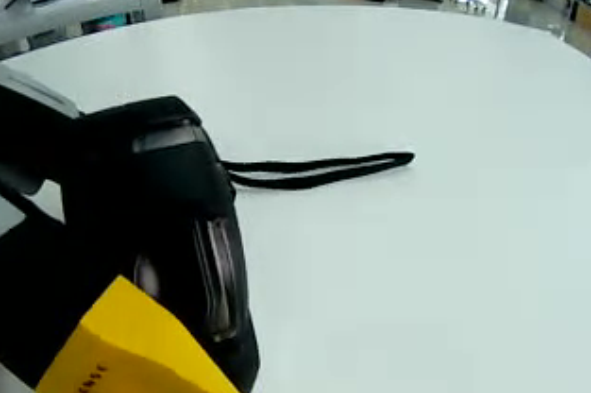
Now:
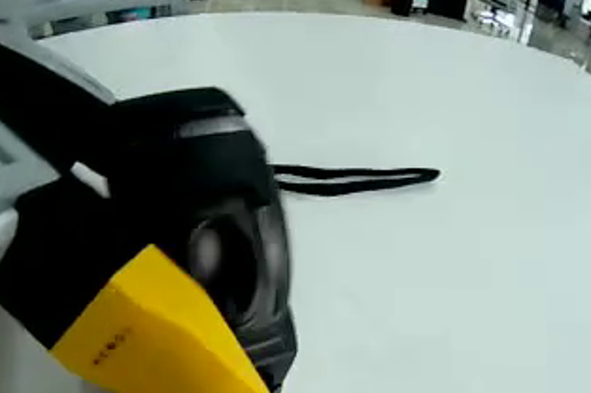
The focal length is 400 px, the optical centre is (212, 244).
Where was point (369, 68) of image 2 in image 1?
[343, 57]
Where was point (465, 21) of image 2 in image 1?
[441, 2]
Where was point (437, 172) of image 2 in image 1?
[411, 155]
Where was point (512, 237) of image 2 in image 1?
[497, 213]
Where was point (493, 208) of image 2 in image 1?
[476, 186]
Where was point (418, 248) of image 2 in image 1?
[400, 233]
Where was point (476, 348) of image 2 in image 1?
[465, 328]
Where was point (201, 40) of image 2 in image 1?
[174, 44]
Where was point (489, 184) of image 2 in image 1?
[471, 162]
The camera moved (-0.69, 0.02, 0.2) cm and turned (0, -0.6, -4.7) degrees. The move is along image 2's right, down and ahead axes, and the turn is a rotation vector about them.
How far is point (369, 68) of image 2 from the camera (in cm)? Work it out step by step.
Match in image 1: (343, 57)
Lens distortion: too large to triangulate
Estimated depth ≈ 34.1 cm
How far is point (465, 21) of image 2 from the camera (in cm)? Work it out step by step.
Match in image 1: (441, 2)
Lens distortion: too large to triangulate
Estimated depth ≈ 342.6 cm
